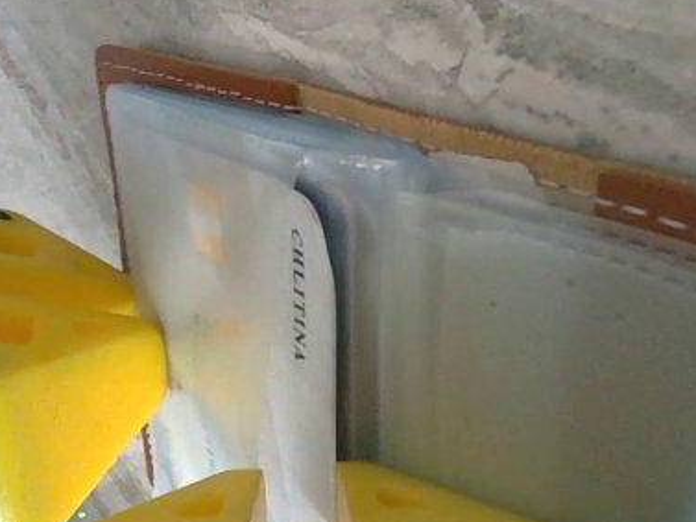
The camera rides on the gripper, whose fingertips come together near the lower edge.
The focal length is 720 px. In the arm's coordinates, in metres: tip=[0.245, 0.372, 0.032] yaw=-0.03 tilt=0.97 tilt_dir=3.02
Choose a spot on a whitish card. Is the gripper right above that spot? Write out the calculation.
Whitish card: pixel (255, 338)
Going straight down, the gripper lands at: (312, 492)
Error right in the image ~ -0.014 m
Error up in the image ~ 0.017 m
Image right, in the arm's axes = (cos(yaw), sin(yaw)) = (cos(-0.03), sin(-0.03)) = (1.000, -0.030)
Image up, in the arm's axes = (-sin(yaw), cos(yaw)) = (0.030, 1.000)
Move = error right * image right + error up * image up = -0.014 * (1.000, -0.030) + 0.017 * (0.030, 1.000) = (-0.013, 0.017) m
Target = tip + move = (0.245, 0.372) + (-0.013, 0.017) = (0.232, 0.389) m
Distance to move = sqrt((-0.013)**2 + 0.017**2) = 0.021 m
Lined up (within 0.02 m)? 0.021 >= 0.02, so no
